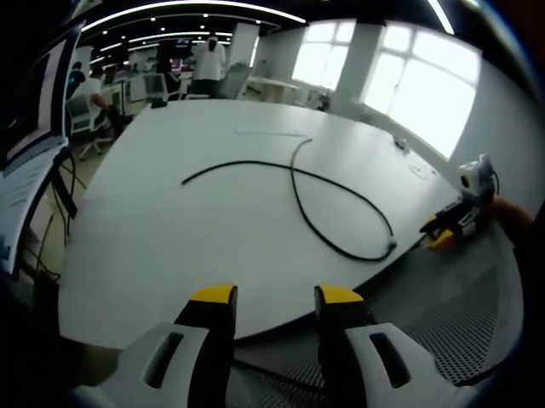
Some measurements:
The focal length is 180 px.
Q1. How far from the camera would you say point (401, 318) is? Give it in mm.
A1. Maybe 214 millimeters.

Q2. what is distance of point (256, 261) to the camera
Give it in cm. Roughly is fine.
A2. 26 centimeters from the camera.

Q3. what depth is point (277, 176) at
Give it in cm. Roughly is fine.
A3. It's roughly 44 centimeters from the lens.

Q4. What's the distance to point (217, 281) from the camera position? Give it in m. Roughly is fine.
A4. Estimated at 0.22 meters.

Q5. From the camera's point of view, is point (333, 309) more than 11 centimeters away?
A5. No

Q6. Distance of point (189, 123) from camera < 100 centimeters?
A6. Yes

